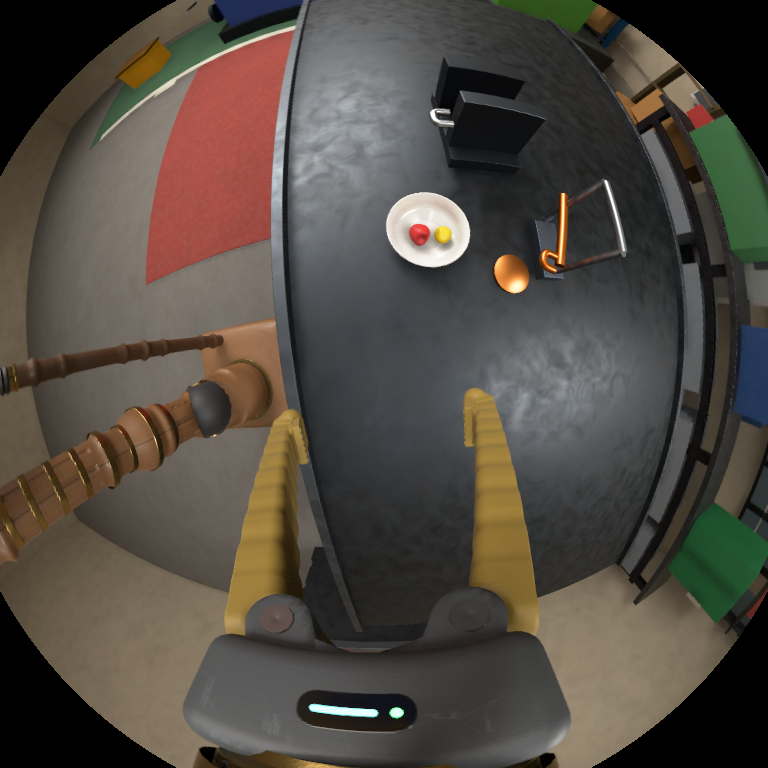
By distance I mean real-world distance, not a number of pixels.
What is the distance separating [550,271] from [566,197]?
0.185 m

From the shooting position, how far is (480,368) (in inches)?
22.12

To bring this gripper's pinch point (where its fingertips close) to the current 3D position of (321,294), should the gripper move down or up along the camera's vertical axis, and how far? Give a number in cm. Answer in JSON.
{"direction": "up", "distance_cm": 22.6}

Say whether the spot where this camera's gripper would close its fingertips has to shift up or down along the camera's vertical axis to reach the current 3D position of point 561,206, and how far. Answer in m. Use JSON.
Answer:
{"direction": "up", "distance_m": 0.387}

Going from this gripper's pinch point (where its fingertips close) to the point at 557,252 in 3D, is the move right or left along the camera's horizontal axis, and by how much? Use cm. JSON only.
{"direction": "right", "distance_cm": 33.0}

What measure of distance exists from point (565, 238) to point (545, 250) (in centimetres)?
6.1

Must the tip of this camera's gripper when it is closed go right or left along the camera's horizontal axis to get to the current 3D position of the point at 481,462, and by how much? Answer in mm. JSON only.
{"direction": "right", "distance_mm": 47}

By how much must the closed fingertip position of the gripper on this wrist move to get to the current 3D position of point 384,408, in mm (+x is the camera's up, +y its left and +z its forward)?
(-22, -1, 352)

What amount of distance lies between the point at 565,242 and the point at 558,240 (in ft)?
0.048

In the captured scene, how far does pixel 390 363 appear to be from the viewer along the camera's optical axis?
0.563 m

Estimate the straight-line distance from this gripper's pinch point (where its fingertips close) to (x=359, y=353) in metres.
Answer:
0.346

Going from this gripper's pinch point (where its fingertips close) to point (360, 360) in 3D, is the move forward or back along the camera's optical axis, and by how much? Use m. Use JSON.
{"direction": "forward", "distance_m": 0.331}

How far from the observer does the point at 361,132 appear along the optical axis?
0.443m

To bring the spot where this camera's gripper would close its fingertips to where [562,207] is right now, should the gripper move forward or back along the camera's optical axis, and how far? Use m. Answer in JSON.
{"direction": "forward", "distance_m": 0.122}

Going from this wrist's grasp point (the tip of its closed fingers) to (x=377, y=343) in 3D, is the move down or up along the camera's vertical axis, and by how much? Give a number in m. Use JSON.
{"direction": "up", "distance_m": 0.119}

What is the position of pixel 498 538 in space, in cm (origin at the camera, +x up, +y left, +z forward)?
(-4.8, -3.5, 6.6)

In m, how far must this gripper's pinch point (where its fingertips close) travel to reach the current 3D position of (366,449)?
0.395

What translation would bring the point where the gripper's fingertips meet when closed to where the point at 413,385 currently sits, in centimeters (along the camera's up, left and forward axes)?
(2.9, -6.5, 34.1)

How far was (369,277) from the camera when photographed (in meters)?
0.526

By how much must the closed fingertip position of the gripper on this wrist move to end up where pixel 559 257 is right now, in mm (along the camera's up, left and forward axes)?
(271, -331, 146)
